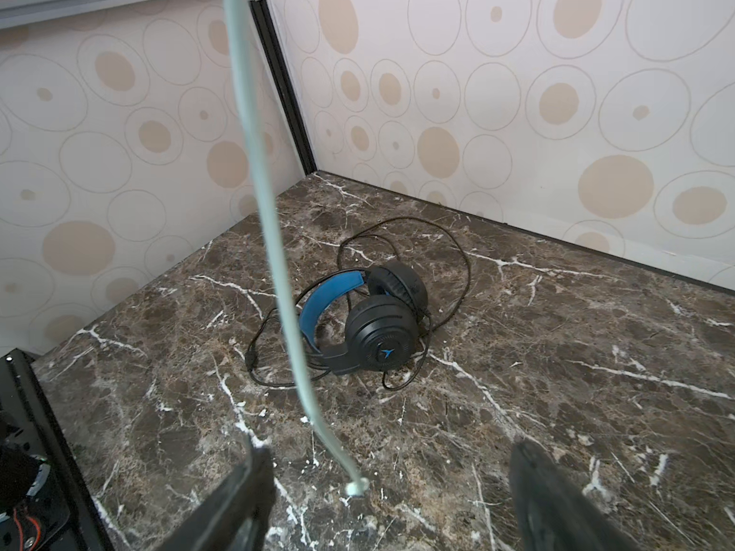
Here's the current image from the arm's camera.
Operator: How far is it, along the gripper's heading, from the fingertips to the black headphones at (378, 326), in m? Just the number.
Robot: 0.269
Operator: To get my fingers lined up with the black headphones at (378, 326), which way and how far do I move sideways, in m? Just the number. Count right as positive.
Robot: -0.015
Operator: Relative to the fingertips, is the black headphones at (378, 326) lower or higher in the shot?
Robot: higher
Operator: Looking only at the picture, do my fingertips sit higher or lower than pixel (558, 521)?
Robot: higher
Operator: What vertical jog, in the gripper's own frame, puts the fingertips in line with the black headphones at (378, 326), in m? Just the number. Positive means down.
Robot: 0.143
